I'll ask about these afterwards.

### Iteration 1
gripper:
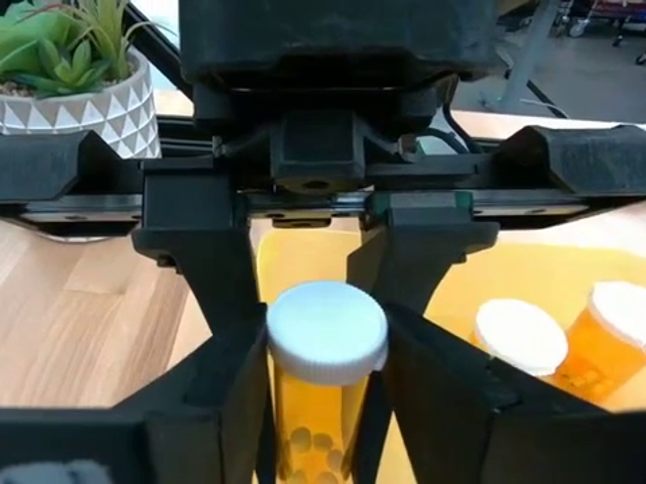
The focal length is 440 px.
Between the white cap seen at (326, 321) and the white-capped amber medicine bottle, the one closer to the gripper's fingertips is the white cap.

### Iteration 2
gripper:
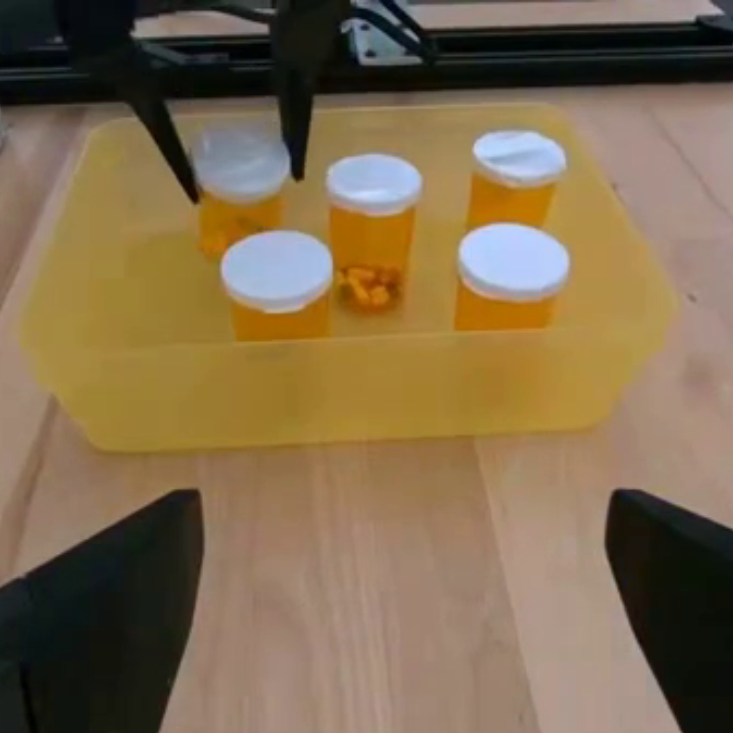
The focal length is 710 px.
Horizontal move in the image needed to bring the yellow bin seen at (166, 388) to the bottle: right.
